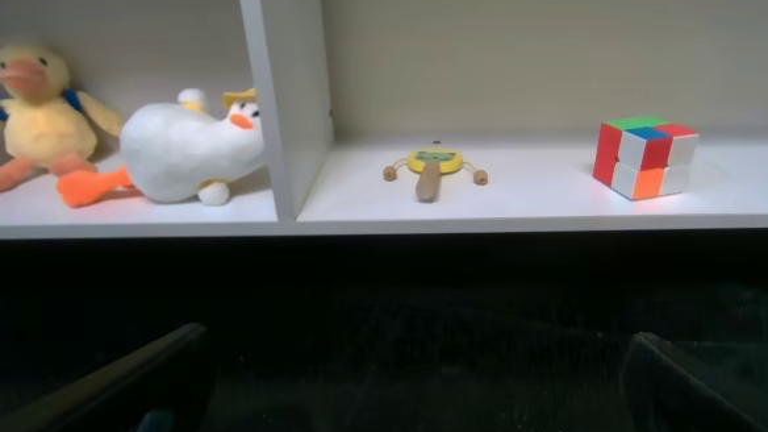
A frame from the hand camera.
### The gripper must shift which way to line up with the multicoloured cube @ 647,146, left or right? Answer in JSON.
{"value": "right"}

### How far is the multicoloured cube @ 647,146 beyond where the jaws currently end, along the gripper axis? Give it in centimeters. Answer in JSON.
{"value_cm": 21}

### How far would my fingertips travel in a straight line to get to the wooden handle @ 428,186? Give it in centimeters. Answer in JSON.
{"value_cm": 24}

